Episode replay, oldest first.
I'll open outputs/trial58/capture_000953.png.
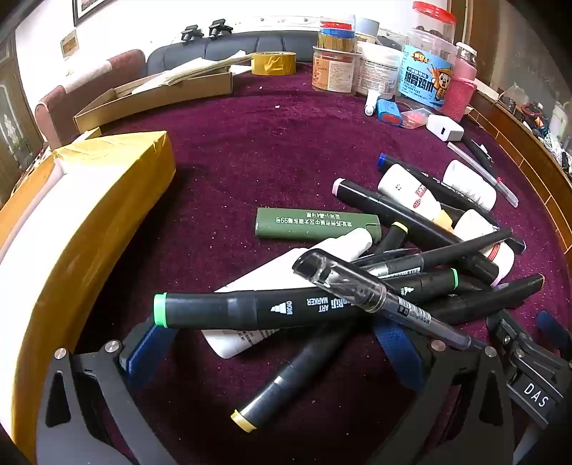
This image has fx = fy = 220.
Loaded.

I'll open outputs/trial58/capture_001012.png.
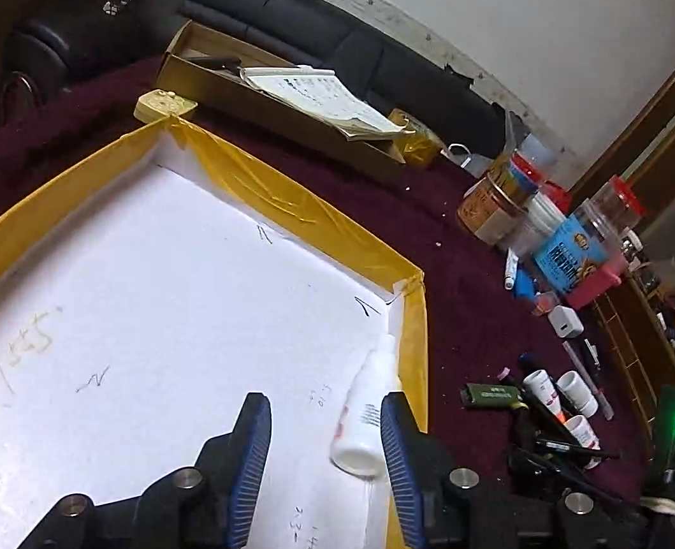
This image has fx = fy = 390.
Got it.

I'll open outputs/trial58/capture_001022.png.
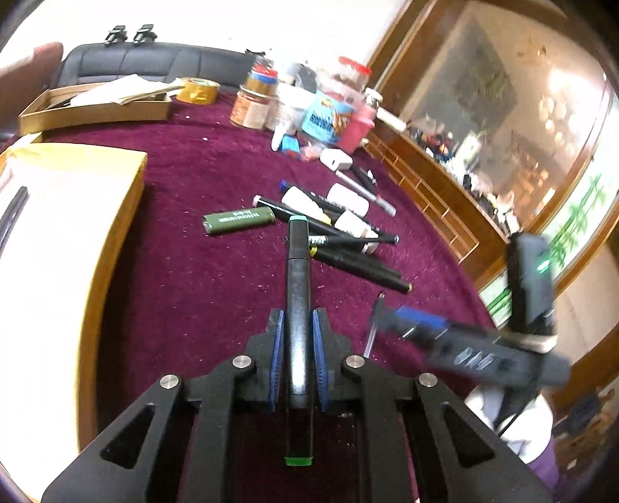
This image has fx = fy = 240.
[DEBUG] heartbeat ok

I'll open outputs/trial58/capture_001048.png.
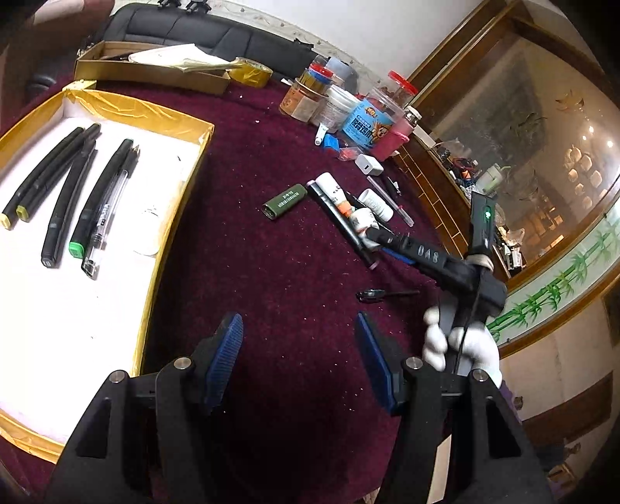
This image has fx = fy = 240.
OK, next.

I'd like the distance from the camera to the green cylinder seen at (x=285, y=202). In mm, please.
About 266 mm.

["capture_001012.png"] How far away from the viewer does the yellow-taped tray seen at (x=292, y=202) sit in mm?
About 280 mm.

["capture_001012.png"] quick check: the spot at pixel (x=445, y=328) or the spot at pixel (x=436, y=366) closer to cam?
The spot at pixel (x=436, y=366).

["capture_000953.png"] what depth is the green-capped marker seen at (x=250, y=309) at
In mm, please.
About 72 mm.

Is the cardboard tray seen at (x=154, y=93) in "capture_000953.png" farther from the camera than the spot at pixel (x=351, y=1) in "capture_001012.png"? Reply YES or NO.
NO.

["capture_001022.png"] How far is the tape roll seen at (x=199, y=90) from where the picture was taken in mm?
About 418 mm.

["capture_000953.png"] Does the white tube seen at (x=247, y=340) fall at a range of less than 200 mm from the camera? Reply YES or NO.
YES.

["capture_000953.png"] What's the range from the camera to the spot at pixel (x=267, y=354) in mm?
About 96 mm.

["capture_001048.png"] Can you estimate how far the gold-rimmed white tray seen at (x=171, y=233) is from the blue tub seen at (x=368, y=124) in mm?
About 500 mm.

